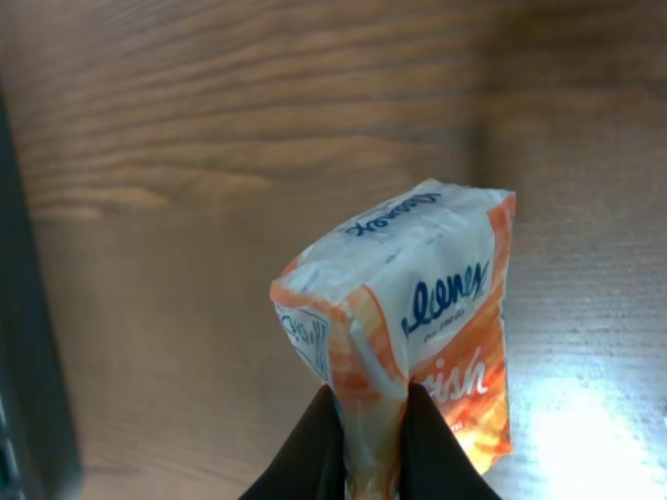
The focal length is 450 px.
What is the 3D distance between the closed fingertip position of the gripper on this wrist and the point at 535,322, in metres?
0.12

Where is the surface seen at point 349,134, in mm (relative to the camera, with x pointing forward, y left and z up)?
(210, -8, 54)

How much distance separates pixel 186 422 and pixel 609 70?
300mm

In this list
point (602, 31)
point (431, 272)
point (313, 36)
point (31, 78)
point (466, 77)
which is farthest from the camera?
point (31, 78)

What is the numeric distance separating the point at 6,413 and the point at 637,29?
1.328 feet

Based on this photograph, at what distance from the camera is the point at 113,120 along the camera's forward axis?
28.1cm

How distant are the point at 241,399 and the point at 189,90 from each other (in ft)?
0.58

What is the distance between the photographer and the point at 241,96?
0.23 metres

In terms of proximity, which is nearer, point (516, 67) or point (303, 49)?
point (516, 67)

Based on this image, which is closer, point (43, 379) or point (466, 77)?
point (466, 77)

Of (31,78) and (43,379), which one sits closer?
(31,78)

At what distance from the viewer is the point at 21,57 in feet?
1.02

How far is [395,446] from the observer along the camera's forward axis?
3.06 inches

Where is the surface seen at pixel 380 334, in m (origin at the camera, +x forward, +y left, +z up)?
(0.074, -0.008, -0.014)

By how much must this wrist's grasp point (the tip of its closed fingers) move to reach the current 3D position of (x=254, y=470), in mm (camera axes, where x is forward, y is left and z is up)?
(183, 53, -100)

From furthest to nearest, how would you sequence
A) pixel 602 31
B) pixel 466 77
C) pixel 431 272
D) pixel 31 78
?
1. pixel 31 78
2. pixel 466 77
3. pixel 602 31
4. pixel 431 272

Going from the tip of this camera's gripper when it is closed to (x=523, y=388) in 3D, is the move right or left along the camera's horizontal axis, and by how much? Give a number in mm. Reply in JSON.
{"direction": "right", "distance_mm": 77}

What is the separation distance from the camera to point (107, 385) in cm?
33.1

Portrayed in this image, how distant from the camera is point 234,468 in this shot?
28.6 centimetres

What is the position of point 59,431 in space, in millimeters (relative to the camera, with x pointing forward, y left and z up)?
(347, 203, -135)

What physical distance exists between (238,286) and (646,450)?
8.19 inches

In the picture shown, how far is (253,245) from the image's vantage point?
24.8cm

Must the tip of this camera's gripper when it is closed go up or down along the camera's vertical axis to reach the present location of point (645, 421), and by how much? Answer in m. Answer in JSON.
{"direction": "down", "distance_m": 0.035}

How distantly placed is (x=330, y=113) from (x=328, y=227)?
0.05 m

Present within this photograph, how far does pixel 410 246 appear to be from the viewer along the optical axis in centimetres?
8.3

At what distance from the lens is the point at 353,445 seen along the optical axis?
77mm

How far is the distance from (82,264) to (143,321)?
64 millimetres
